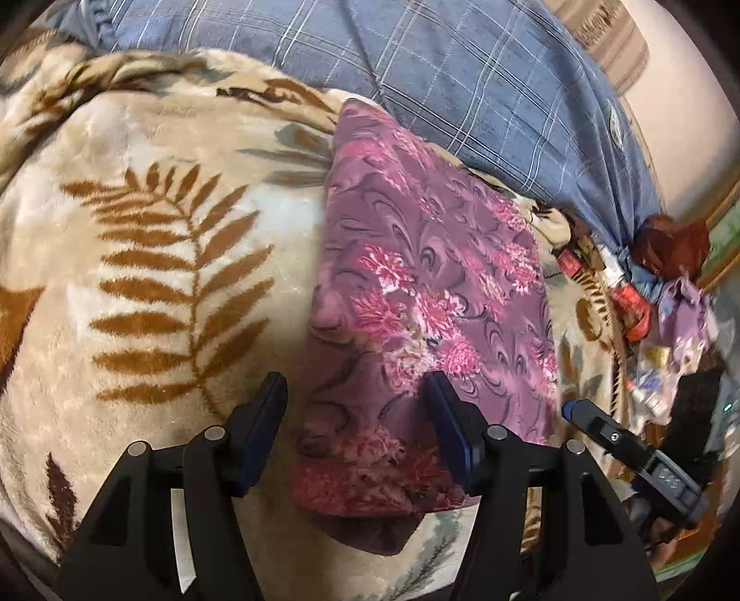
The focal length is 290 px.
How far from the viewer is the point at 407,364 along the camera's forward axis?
4.35 inches

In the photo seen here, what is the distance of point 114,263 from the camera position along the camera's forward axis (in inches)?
4.15

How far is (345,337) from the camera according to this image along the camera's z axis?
0.105 meters

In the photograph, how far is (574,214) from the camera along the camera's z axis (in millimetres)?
436

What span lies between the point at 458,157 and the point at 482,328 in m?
0.346

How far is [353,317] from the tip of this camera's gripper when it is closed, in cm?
3.6

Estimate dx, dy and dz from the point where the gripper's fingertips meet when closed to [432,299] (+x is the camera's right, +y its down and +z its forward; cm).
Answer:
(3.7, -3.6, 0.1)

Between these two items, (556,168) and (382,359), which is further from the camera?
(556,168)

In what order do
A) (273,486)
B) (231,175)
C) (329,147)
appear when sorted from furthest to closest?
1. (329,147)
2. (231,175)
3. (273,486)

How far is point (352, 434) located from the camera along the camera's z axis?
9.3cm

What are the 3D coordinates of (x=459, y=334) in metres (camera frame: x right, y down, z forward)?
(0.053, 0.017, 0.136)

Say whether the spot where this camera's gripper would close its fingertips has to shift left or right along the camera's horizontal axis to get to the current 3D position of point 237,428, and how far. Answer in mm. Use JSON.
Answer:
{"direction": "left", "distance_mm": 36}

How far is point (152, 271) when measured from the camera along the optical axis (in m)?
0.115

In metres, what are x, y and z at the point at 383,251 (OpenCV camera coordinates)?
(0.012, -0.022, 0.123)

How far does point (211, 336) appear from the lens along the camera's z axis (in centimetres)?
11.6

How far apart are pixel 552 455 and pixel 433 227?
129 millimetres

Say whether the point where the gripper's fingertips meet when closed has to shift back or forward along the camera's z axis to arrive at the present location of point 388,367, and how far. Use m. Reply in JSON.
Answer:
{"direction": "back", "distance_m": 0.024}

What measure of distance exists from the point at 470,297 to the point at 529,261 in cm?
12.9

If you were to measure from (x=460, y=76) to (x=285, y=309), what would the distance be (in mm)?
417

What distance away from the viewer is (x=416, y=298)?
0.410 feet

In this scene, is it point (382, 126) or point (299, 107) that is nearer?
point (382, 126)

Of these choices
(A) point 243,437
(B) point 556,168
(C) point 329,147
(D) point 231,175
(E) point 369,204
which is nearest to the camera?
(A) point 243,437

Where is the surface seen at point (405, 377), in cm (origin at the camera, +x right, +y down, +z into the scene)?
(2.0, 3.0, 10.8)

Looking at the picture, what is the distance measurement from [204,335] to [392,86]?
0.383 m

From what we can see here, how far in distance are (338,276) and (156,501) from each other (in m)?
0.103

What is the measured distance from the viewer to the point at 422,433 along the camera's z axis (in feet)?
0.340
